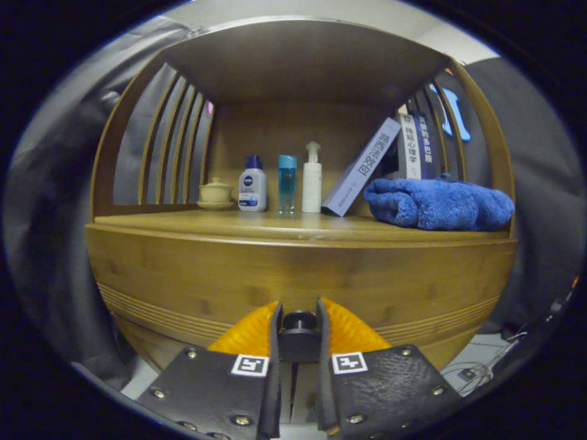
The pale book near <361, 168> is how far from the white pump bottle near <312, 179>, in centimeters? Digits only.
14.2

How far away from the viewer does the white pump bottle near <312, 179> sit, in centimeters? Digits only.
44.4

Estimate depth: the small lidded cup near <216, 193>. (Unit: centimeters) Digits only.
41.3

Please estimate how far the folded blue towel near <438, 204> lies from the small lidded cup near <216, 193>. (Unit: centimeters) Digits only.
40.4

